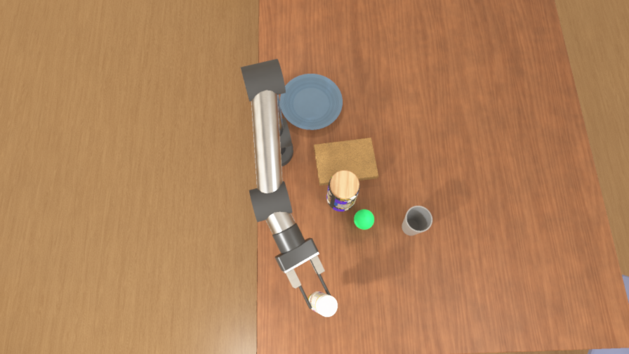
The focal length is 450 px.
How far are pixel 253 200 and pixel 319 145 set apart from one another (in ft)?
1.29

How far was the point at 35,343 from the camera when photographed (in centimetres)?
189.6

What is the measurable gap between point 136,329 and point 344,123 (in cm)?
128.0

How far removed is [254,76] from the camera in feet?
3.23

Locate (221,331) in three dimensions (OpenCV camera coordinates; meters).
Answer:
(-0.395, 0.654, 1.925)

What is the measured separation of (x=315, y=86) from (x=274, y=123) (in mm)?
456

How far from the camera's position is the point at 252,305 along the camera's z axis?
1.96 metres

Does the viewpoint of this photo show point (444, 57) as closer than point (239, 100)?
Yes

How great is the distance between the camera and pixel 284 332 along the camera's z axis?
1.20 m

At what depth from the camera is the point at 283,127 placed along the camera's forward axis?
3.961ft

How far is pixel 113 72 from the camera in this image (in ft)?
7.58

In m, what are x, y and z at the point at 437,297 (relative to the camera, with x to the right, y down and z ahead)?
(0.336, 0.329, 1.238)

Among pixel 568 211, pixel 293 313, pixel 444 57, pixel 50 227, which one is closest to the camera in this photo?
pixel 293 313

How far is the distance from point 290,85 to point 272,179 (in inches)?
19.26

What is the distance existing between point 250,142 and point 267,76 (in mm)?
1234

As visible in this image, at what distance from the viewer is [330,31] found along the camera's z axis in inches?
59.25

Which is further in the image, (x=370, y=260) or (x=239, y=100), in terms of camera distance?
(x=239, y=100)

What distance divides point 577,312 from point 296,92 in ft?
3.33

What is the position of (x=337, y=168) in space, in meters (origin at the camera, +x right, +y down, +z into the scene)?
(0.067, -0.026, 1.329)

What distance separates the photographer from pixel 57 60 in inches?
91.67

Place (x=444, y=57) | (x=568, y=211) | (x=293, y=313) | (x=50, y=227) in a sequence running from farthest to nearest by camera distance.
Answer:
(x=50, y=227) > (x=444, y=57) > (x=568, y=211) > (x=293, y=313)

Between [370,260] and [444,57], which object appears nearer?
[370,260]

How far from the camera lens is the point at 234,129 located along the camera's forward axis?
2.22 metres
